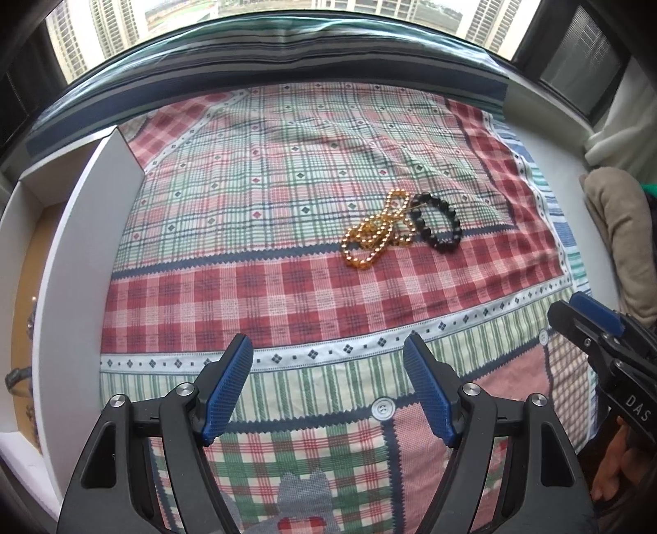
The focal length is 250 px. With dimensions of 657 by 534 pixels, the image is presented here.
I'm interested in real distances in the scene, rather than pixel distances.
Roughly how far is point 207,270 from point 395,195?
22.9 centimetres

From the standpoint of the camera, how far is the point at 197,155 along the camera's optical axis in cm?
29.2

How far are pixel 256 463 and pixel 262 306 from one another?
153 millimetres

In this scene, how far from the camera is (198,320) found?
21.9 centimetres

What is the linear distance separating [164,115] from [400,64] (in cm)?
44.3

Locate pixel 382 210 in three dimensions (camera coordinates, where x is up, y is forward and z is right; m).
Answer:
(0.071, 0.280, 0.065)

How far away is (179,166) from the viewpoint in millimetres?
284

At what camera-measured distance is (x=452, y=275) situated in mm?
261

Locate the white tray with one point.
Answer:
[74, 255]

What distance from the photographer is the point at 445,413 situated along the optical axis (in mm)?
66

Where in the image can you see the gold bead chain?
(376, 234)

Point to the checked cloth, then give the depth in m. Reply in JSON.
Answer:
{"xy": [267, 288], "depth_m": 0.238}

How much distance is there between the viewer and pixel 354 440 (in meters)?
0.191

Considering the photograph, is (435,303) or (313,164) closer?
(435,303)

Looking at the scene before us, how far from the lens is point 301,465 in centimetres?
18.1

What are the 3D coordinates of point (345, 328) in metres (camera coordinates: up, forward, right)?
(-0.052, 0.231, 0.018)

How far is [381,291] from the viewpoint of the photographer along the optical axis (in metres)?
0.246

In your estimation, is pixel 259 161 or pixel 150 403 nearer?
pixel 150 403

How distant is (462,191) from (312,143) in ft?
0.703

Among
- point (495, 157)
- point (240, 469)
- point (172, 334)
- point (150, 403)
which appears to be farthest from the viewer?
point (495, 157)
